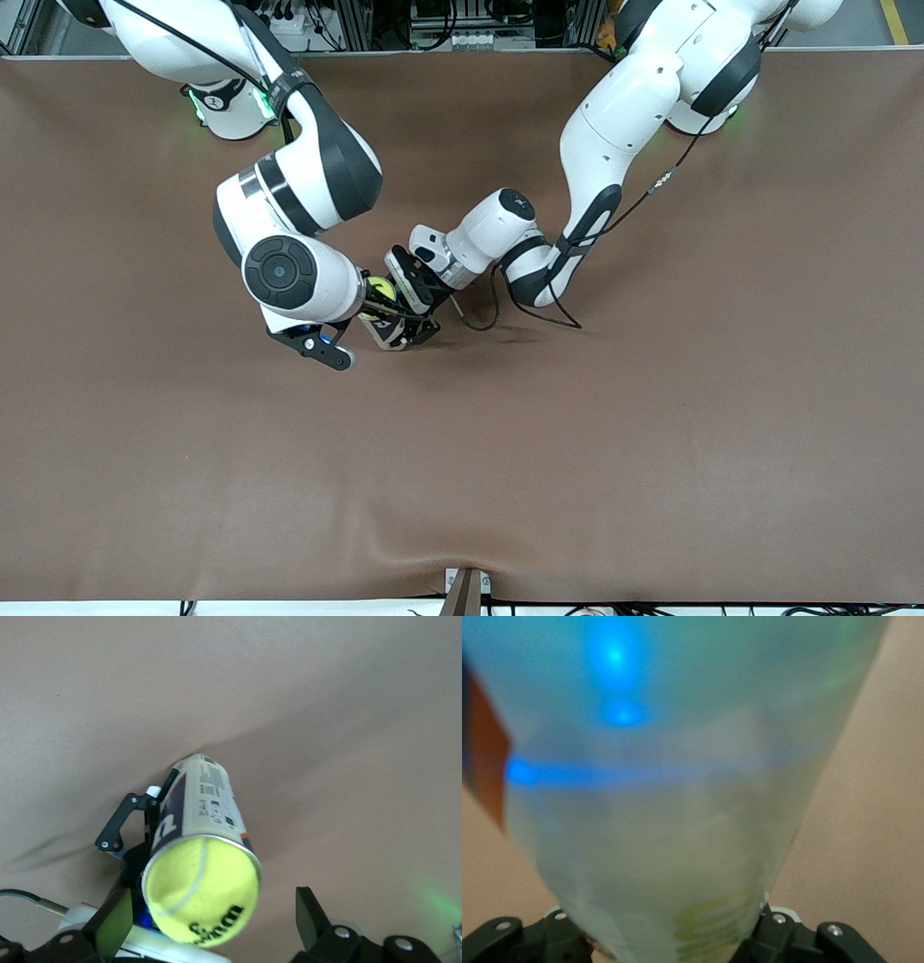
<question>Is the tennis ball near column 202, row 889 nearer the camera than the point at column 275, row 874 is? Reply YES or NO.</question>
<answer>YES.</answer>
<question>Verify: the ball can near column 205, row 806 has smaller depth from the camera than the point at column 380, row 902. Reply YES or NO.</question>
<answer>YES.</answer>
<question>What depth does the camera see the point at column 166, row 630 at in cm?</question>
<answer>29.9</answer>
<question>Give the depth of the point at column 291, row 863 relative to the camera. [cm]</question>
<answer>43.9</answer>
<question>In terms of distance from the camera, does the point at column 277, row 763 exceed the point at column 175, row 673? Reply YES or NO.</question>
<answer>YES.</answer>
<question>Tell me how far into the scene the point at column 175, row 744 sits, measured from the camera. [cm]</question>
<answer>34.6</answer>
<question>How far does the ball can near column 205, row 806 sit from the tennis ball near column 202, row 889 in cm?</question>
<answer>6.0</answer>
